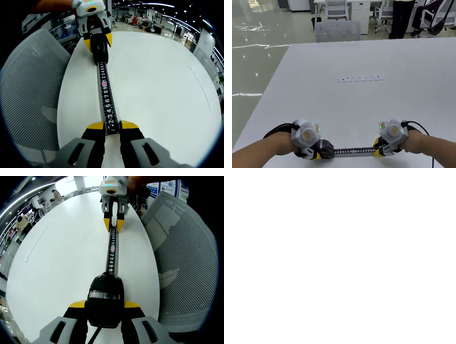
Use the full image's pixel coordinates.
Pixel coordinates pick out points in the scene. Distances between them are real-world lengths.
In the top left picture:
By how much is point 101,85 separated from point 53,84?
0.551 ft

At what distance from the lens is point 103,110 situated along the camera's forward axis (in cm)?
13.1

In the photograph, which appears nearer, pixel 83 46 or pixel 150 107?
pixel 150 107

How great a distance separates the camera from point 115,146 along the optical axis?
0.328 ft

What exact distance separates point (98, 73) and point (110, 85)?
0.153ft

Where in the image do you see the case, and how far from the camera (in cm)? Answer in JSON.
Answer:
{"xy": [99, 48], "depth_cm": 17.8}

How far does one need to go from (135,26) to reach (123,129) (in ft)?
18.902

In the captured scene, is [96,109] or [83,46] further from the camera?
[83,46]

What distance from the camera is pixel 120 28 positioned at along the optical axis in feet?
10.375

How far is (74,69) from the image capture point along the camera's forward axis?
21.3 cm

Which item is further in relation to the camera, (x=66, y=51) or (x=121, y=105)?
(x=66, y=51)

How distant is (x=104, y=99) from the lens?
0.471 ft

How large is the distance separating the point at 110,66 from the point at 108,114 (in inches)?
5.37

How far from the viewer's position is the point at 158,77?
0.609 ft

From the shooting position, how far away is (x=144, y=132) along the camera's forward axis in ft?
0.367

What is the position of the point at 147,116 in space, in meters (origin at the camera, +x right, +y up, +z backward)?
(0.069, -0.061, -0.128)

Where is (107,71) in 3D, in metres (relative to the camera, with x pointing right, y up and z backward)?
(-0.015, 0.039, -0.188)

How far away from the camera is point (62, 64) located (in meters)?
0.239
